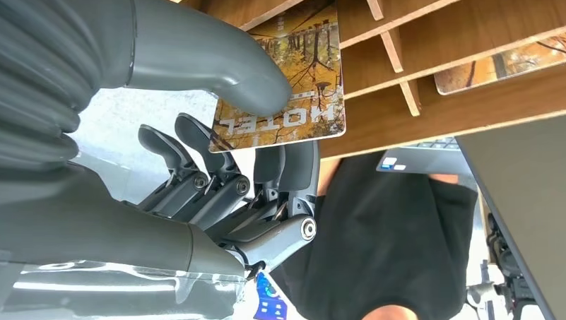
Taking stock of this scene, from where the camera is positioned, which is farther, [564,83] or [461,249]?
[461,249]

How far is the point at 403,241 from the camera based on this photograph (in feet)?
2.074

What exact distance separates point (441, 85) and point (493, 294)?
2146 millimetres

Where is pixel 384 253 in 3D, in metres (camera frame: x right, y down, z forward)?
(0.213, 0.196, 0.630)

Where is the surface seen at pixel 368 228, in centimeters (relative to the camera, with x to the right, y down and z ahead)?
(18.3, 14.7, 64.7)

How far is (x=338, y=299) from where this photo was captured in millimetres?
630

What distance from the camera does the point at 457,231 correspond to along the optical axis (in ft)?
2.121

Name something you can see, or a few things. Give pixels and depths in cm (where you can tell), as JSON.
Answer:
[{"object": "card", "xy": [312, 74]}, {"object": "wooden organizer", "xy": [439, 56], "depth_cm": 12.3}]

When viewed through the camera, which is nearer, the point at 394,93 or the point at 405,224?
the point at 394,93

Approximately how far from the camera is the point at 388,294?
604 mm

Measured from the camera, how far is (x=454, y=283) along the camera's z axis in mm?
616

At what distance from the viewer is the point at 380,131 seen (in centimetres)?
15.6

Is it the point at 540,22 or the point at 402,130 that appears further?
the point at 402,130

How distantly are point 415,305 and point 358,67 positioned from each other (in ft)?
1.989

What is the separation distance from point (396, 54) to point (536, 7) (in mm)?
48

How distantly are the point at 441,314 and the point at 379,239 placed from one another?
0.188 metres

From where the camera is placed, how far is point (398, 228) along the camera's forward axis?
2.101 feet

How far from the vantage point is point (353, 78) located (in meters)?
0.147
